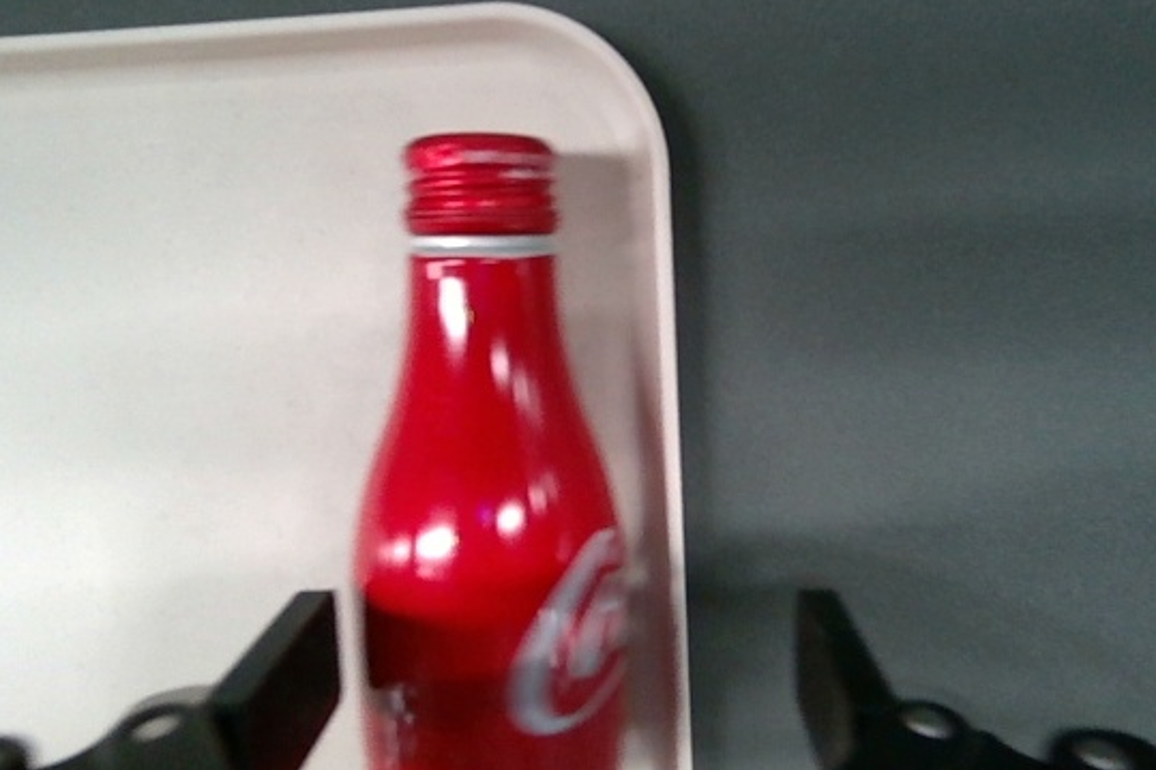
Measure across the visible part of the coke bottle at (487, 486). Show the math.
True span ≈ 4.3 cm
Opposite edges: (367, 486), (605, 486)
Span in the image = 605 − 367 = 238 px
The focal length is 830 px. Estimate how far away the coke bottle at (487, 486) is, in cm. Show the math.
Depth = focal length × true span / span in the image = 830 × 4.3 / 238 = 15.0 cm
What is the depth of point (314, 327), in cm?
18.6
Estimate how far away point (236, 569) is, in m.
0.193
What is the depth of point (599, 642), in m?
0.146
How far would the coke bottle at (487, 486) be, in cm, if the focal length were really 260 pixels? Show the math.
Depth = focal length × true span / span in the image = 260 × 4.3 / 238 = 4.7 cm
